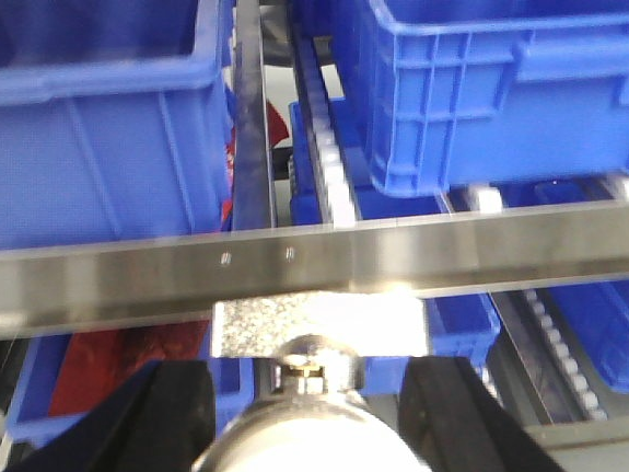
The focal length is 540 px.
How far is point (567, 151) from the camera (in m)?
0.523
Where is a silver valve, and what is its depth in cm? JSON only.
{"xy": [313, 464], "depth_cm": 9.4}
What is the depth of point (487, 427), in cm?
9.0
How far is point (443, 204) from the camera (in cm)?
57.6
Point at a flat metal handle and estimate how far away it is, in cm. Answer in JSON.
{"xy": [322, 327], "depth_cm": 12.4}
